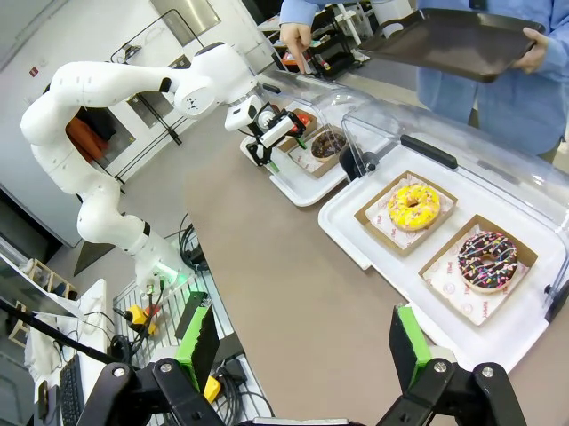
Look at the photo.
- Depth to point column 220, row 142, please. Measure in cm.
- 310.4 cm or so.
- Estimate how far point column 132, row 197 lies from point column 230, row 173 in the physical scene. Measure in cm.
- Roughly 294.6 cm.
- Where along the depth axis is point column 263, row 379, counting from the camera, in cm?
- Around 49.8 cm.
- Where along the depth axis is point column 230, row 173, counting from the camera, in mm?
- The depth is 964 mm.
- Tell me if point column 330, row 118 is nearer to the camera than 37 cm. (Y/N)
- N
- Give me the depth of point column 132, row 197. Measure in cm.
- It's 344.4 cm away.
